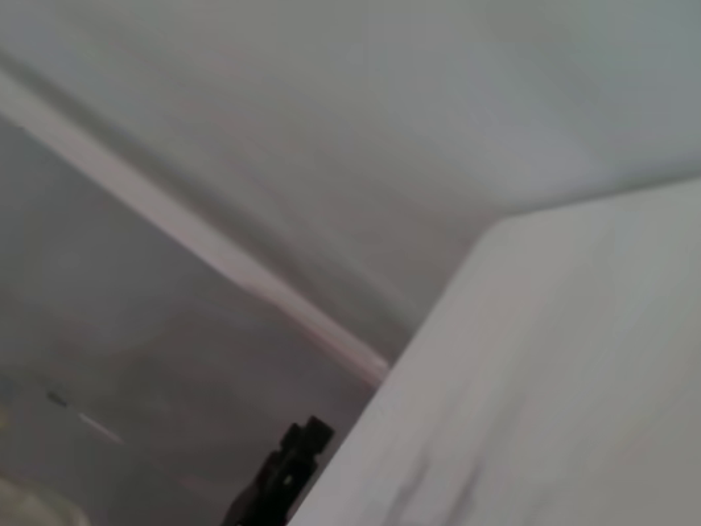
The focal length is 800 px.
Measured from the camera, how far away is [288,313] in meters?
1.28

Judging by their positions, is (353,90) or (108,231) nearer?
(353,90)

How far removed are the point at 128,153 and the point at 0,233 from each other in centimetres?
28.0

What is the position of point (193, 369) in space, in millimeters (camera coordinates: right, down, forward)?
(-273, 185, 1395)

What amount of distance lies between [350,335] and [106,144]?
0.49m

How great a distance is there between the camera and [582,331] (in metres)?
0.53

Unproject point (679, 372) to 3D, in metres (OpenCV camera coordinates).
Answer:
(0.178, 0.059, 0.431)

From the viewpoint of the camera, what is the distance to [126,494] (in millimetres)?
1439

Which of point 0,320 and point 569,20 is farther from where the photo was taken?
point 0,320

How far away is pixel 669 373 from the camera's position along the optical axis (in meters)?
0.44

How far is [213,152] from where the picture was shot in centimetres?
101.6

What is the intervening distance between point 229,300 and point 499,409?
0.83 metres

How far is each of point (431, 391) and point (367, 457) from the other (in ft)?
0.25

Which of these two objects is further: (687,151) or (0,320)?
(0,320)

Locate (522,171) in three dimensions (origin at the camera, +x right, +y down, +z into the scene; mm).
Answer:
(145, -78, 674)

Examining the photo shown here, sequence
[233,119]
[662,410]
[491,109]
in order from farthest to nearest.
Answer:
[233,119] > [491,109] > [662,410]

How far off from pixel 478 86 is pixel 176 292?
841mm

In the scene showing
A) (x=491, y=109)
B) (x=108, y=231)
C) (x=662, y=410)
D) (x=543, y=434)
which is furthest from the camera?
(x=108, y=231)

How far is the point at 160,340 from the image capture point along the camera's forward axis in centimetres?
136.6

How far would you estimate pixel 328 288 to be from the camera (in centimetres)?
121.7

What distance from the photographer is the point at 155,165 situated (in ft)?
3.83

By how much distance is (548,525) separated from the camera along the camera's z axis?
43.2 centimetres

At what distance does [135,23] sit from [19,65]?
1.178ft
